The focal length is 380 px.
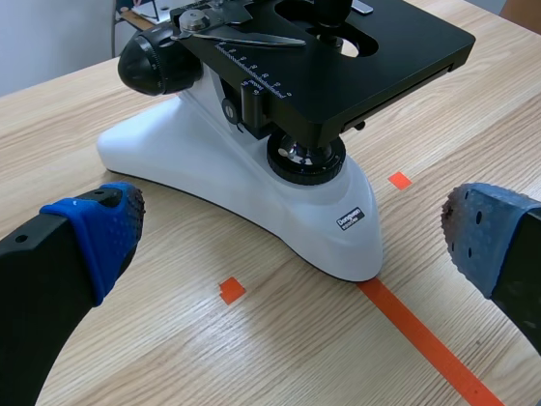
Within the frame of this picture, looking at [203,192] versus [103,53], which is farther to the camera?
[103,53]

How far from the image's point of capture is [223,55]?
0.223 m

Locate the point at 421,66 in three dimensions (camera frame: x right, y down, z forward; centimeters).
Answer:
(8.5, -7.7, 21.5)

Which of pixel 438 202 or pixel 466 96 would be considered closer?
pixel 438 202

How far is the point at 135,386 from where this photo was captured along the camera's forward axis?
27.6 cm

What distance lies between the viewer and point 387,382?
0.936 ft

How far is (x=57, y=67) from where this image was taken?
4.249 feet

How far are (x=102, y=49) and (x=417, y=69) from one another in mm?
1434

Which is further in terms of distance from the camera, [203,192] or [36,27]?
[36,27]

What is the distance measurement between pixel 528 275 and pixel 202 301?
0.267 metres

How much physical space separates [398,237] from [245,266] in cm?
14.9

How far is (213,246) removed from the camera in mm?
350

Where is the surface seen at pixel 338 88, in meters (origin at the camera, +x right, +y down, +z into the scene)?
(0.036, -0.060, 0.199)

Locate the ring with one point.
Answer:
[307, 158]

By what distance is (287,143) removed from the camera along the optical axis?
307 millimetres

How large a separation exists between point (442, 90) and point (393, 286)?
30.9 cm

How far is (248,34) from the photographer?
0.761ft

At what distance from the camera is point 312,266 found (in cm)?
34.1
